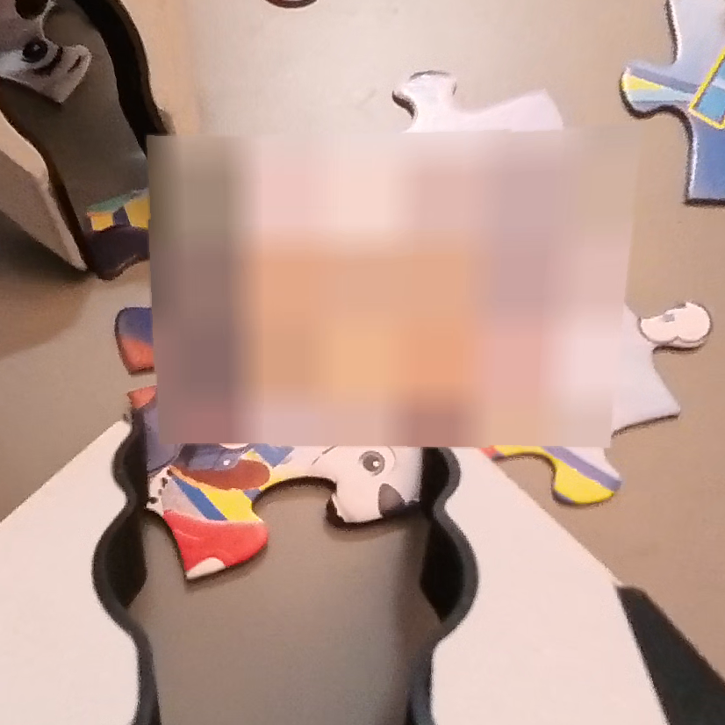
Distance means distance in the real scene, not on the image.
How distant is pixel x=213, y=506 from pixel x=125, y=443? -> 37 mm
How far does the camera sit from pixel x=280, y=696? -> 134 mm
Where along the depth axis is pixel x=362, y=602, counting from the camera? -> 143 mm
Can you tell if pixel x=125, y=443 is closer to the camera than pixel x=128, y=699? -> no
Let me know the depth of pixel x=213, y=506. -> 147 mm
Report the point-to-point distance between pixel x=280, y=696 and pixel x=362, y=602. -> 26 mm
